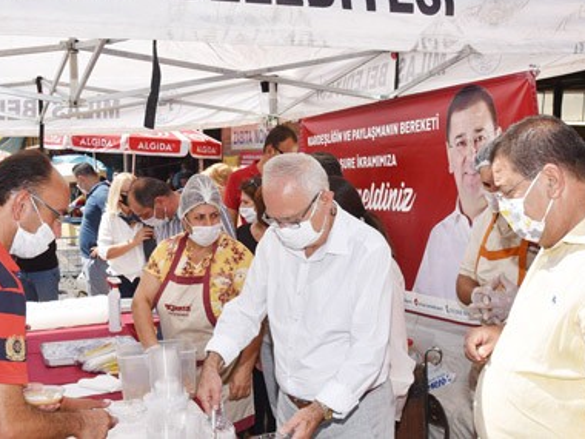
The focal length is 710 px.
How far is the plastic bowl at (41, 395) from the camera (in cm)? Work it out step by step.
Edges: (23, 391), (64, 396)
Actual span ≈ 11.9 cm
Span in the image = √((64 - 23)² + (396 - 391)²) = 41 px
Depth = focal length × actual span / span in the image = 710 × 11.9 / 41 = 206.1 cm
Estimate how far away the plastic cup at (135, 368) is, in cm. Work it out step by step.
Edges: (130, 344), (137, 400)
Actual span ≈ 20.2 cm
Span in the image = √((137 - 130)² + (400 - 344)²) = 56 px
Depth = focal length × actual span / span in the image = 710 × 20.2 / 56 = 256.1 cm
